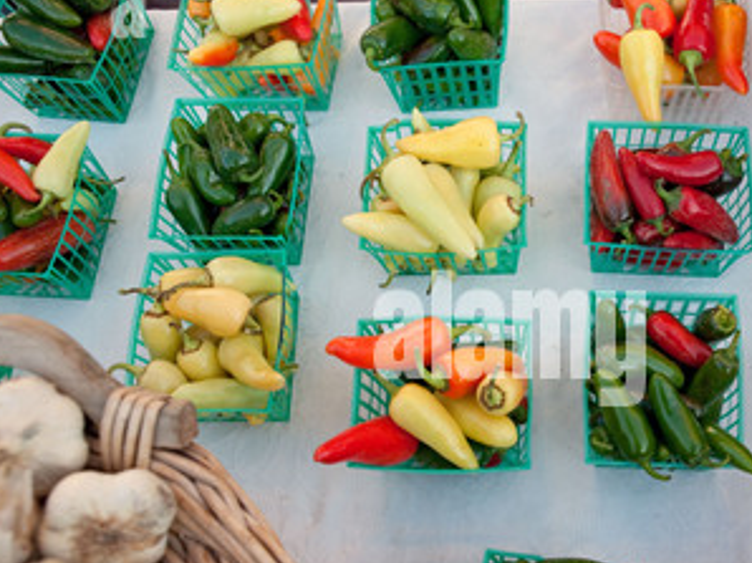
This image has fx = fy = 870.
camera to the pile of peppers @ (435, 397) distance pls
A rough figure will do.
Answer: Approximately 59cm.
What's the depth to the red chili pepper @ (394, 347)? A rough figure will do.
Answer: Its depth is about 59cm.
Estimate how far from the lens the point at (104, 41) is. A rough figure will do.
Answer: It's 73cm away.
